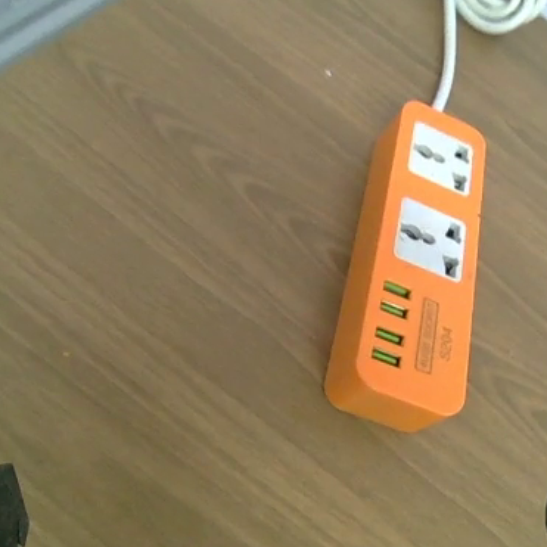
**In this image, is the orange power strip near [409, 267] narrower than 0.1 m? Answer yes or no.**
Yes.

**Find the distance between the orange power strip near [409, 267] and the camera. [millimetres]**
Approx. 247 mm.

